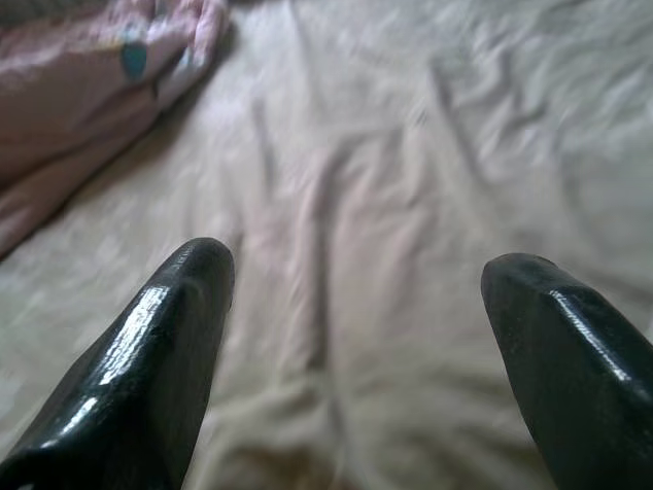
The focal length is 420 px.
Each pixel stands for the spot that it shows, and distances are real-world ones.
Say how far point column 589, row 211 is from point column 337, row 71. Just about 0.388 m.
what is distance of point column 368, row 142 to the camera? It's about 0.434 m away.
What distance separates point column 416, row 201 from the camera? Its depth is about 0.356 m.
